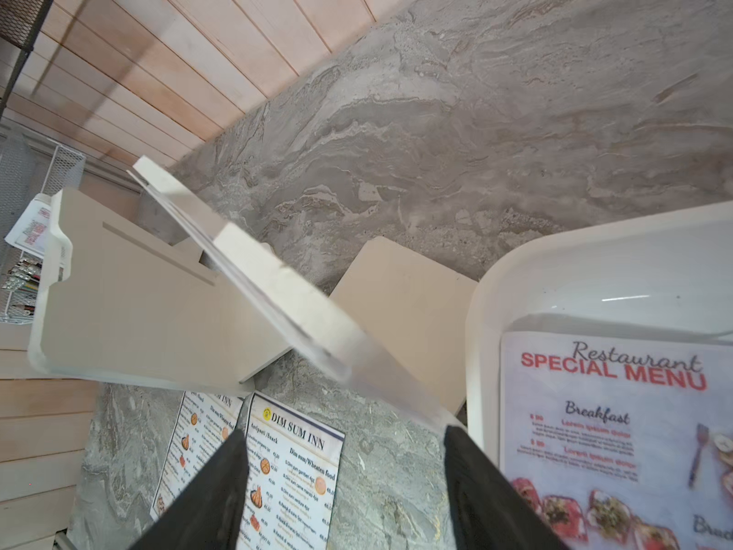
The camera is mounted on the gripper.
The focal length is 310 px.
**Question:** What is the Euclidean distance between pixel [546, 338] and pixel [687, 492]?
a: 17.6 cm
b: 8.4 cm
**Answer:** b

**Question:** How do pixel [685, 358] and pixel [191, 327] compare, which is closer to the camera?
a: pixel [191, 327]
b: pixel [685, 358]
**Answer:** b

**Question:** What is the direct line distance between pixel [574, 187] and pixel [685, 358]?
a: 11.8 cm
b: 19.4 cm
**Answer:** a

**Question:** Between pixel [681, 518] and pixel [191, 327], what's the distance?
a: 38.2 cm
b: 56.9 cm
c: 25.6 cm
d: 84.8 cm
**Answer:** a

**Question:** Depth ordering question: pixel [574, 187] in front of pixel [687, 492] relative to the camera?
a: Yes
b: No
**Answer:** b

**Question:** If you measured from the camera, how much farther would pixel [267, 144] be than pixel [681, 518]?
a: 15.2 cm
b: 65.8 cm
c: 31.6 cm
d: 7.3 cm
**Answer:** c

